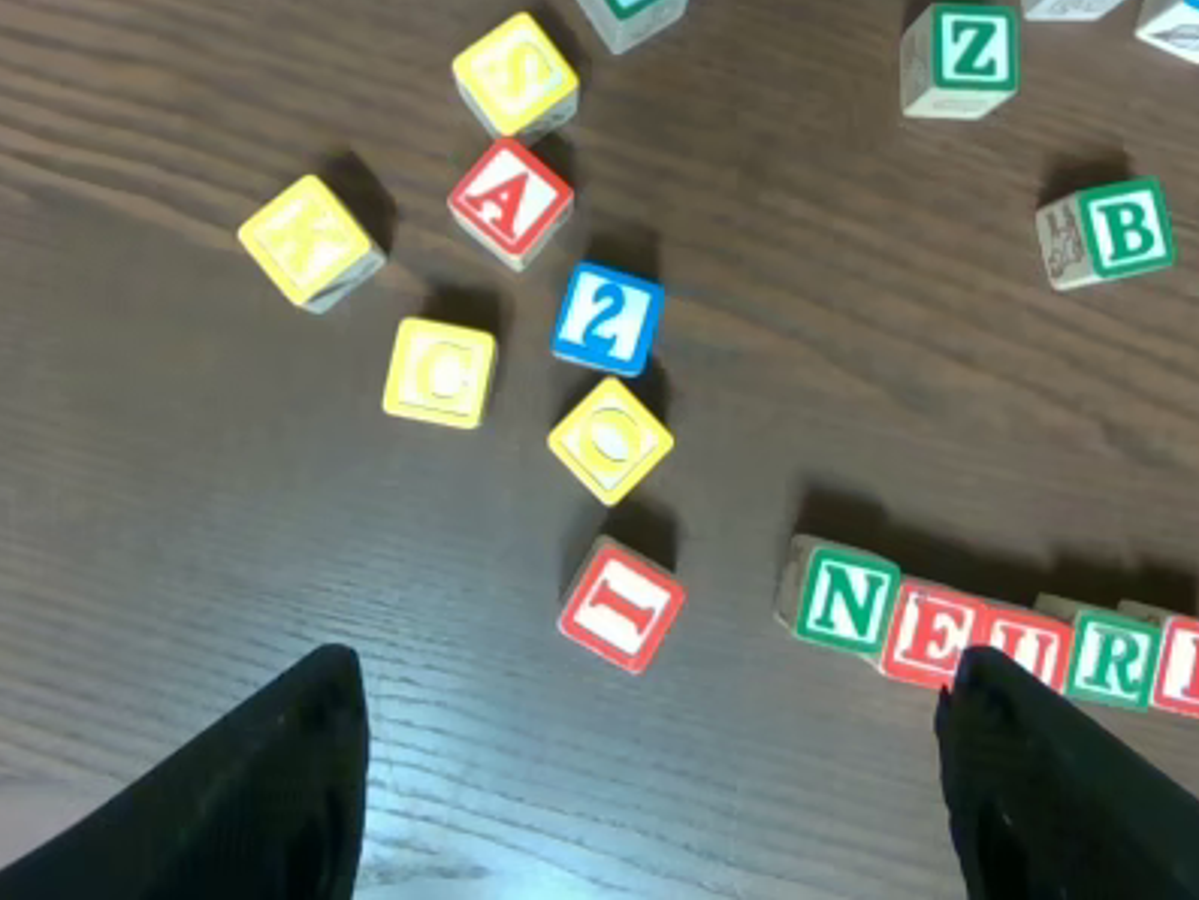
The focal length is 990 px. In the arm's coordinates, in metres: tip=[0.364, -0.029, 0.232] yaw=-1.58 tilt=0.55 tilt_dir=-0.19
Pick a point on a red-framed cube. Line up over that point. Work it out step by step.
Red-framed cube: at (623, 602)
Where the gripper would land: (564, 516)
Gap right in the picture ≈ 0.017 m
Gap up in the picture ≈ -0.024 m
Picture right, in the arm's axes = (cos(yaw), sin(yaw)) = (cos(-1.58), sin(-1.58)) = (-0.009, -1.000)
Picture up, in the arm's axes = (-sin(yaw), cos(yaw)) = (1.000, -0.009)
Move = gap right · picture right + gap up · picture up = 0.017 · (-0.009, -1.000) + (-0.024) · (1.000, -0.009) = (-0.024, -0.017) m
Goal = tip + move = (0.364, -0.029) + (-0.024, -0.017) = (0.340, -0.046) m
Distance to move = √((-0.024)² + (-0.017)²) = 0.029 m
Lined up already (within 0.02 m)? 0.029 ≥ 0.02, so no
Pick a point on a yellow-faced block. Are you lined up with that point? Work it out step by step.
Yellow-faced block: at (611, 442)
Where the gripper would land: (564, 516)
Gap right in the picture ≈ 0.014 m
Gap up in the picture ≈ 0.025 m
Picture right, in the arm's axes = (cos(yaw), sin(yaw)) = (cos(-1.58), sin(-1.58)) = (-0.009, -1.000)
Picture up, in the arm's axes = (-sin(yaw), cos(yaw)) = (1.000, -0.009)
Move = gap right · picture right + gap up · picture up = 0.014 · (-0.009, -1.000) + 0.025 · (1.000, -0.009) = (0.025, -0.014) m
Goal = tip + move = (0.364, -0.029) + (0.025, -0.014) = (0.389, -0.043) m
Distance to move = √(0.025² + (-0.014)²) = 0.029 m
Lined up (within 0.02 m)? 0.029 ≥ 0.02, so no
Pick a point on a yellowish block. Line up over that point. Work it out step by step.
Yellowish block: at (514, 80)
Where the gripper would land: (564, 516)
Gap right in the picture ≈ -0.019 m
Gap up in the picture ≈ 0.139 m
Picture right, in the arm's axes = (cos(yaw), sin(yaw)) = (cos(-1.58), sin(-1.58)) = (-0.009, -1.000)
Picture up, in the arm's axes = (-sin(yaw), cos(yaw)) = (1.000, -0.009)
Move = gap right · picture right + gap up · picture up = -0.019 · (-0.009, -1.000) + 0.139 · (1.000, -0.009) = (0.139, 0.018) m
Goal = tip + move = (0.364, -0.029) + (0.139, 0.018) = (0.503, -0.011) m
Distance to move = √(0.139² + 0.018²) = 0.140 m
Lined up already (within 0.02 m)? 0.140 ≥ 0.02, so no
